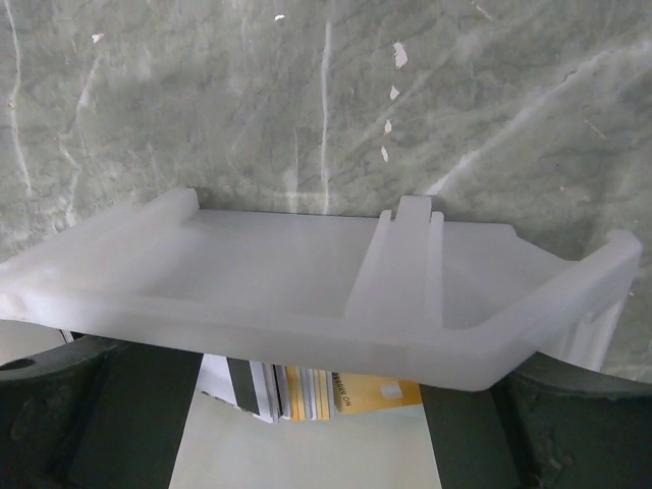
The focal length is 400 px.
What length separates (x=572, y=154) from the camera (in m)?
0.120

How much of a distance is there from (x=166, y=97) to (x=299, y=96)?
0.169 feet

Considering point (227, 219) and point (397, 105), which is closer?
point (397, 105)

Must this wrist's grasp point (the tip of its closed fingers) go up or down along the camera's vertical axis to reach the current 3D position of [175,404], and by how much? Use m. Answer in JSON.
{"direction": "down", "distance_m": 0.024}

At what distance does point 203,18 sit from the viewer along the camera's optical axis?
0.427ft

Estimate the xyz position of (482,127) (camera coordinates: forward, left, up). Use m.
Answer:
(0.123, -0.049, 0.037)

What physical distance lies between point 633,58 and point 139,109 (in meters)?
0.160

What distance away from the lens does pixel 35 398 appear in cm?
5.5

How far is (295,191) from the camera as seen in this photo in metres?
0.150

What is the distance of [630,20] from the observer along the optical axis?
10.2 cm

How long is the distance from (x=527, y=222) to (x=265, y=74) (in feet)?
0.330

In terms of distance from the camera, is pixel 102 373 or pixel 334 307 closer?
pixel 102 373

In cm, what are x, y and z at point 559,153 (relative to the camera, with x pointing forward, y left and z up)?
(12.0, -7.2, 2.9)

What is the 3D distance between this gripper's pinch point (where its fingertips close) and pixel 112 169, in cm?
10.6

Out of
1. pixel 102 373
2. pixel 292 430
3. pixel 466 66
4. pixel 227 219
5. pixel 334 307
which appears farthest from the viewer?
pixel 292 430

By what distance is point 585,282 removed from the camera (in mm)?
92

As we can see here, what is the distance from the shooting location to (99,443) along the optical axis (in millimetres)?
71

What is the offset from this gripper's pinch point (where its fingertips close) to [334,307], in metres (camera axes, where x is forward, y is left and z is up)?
(-0.054, -0.001, 0.004)

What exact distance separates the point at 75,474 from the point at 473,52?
0.452 feet

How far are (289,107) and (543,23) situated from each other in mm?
78

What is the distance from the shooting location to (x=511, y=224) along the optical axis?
0.440ft

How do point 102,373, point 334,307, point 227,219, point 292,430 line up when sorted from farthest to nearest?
point 292,430
point 227,219
point 334,307
point 102,373

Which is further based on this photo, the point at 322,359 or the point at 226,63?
the point at 226,63

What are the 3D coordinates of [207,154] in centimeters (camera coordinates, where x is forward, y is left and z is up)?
(15.3, 4.5, 3.6)

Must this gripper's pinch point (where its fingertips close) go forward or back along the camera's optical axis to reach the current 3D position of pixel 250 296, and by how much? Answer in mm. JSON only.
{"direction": "back", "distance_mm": 48}

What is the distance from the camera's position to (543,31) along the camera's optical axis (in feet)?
0.354
